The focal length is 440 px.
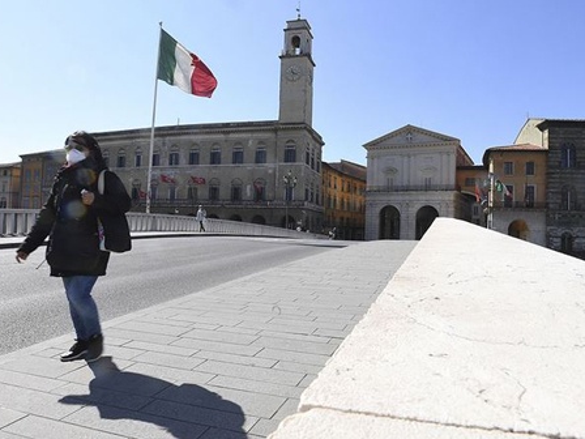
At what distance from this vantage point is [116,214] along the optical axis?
3.62 metres

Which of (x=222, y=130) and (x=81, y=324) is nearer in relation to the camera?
(x=81, y=324)

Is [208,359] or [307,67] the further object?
[307,67]

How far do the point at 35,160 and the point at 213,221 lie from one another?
5659cm

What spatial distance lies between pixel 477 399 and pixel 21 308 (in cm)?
562

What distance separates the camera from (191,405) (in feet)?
8.57

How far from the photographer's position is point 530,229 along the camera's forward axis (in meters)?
45.4

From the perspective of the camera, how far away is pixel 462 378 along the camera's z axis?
4.80 feet

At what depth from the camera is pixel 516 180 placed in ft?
154

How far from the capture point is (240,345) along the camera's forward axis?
3.78 metres

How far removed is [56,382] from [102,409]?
2.09 feet

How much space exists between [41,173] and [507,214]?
2804 inches

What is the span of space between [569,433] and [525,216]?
51.0 metres

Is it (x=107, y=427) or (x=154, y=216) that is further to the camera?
(x=154, y=216)

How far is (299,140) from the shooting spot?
185ft

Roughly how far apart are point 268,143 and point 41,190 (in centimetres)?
4191

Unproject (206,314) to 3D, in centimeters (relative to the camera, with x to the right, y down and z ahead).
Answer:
(-94, 105, 492)

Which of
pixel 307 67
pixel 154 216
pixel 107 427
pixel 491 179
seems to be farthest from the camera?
pixel 307 67

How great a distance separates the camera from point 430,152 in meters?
56.5

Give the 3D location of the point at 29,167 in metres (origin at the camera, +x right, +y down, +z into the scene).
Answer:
(-44.09, -8.68, 76.03)

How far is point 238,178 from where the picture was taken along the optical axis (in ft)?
194

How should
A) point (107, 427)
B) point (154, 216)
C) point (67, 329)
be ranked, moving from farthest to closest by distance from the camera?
point (154, 216)
point (67, 329)
point (107, 427)

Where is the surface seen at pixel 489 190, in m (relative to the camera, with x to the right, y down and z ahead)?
(22.08, -3.30, 47.92)
